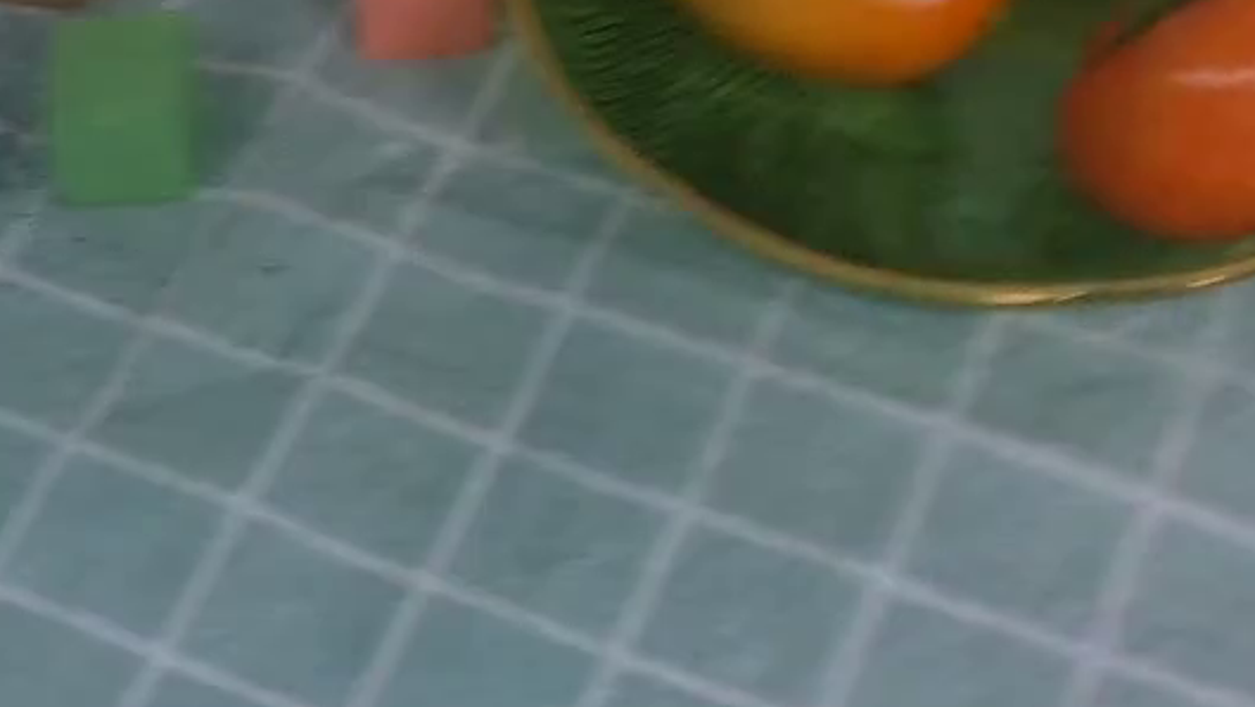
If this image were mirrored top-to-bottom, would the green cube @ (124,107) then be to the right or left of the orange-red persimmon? left
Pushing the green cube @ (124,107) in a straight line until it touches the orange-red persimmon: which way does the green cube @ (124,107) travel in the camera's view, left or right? right
